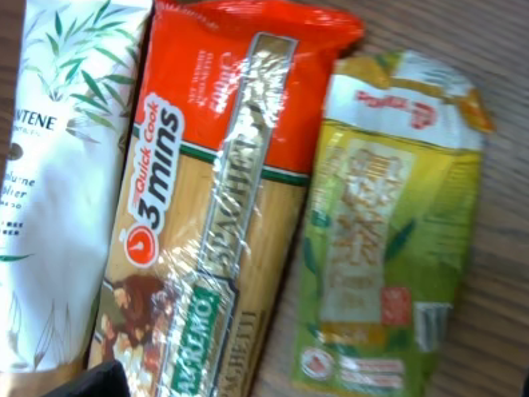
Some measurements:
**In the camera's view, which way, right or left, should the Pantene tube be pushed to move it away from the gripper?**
left

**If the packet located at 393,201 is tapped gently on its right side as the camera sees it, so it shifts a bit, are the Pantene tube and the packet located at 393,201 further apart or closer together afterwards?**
closer together

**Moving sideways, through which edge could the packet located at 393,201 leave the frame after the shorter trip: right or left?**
right

